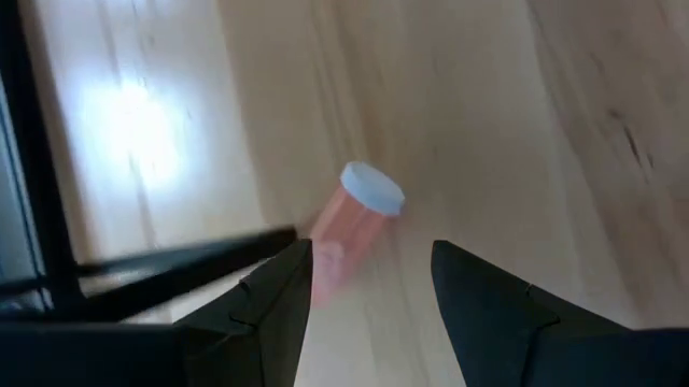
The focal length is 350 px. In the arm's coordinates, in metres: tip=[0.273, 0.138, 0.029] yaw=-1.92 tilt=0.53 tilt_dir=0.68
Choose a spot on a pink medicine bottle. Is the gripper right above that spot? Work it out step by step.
Pink medicine bottle: pixel (350, 225)
Where the gripper would land: (414, 235)
Gap right in the image: about -0.028 m
Gap up in the image: about 0.003 m
Image right, in the arm's axes = (cos(yaw), sin(yaw)) = (cos(-1.92), sin(-1.92)) = (-0.342, -0.940)
Image up, in the arm's axes = (-sin(yaw), cos(yaw)) = (0.940, -0.342)
Move = gap right * image right + gap up * image up = -0.028 * (-0.342, -0.940) + 0.003 * (0.940, -0.342) = (0.012, 0.025) m
Target = tip + move = (0.273, 0.138) + (0.012, 0.025) = (0.285, 0.163) m
Length of the move = sqrt(0.012^2 + 0.025^2) = 0.028 m
Lined up (within 0.02 m)? 0.028 >= 0.02, so no
